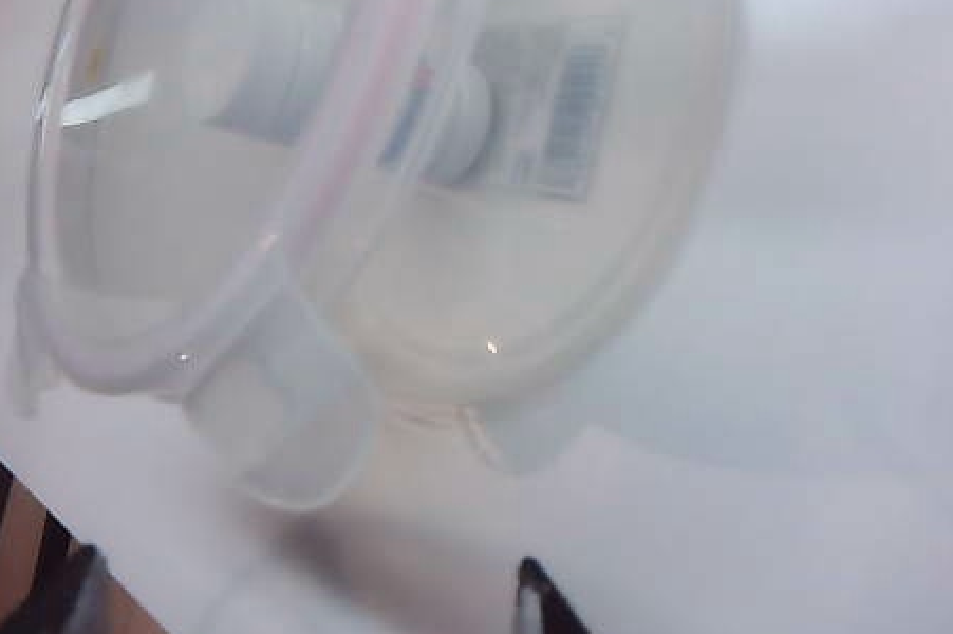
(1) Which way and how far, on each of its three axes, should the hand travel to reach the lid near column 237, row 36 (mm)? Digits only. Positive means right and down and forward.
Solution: [-27, -1, +127]
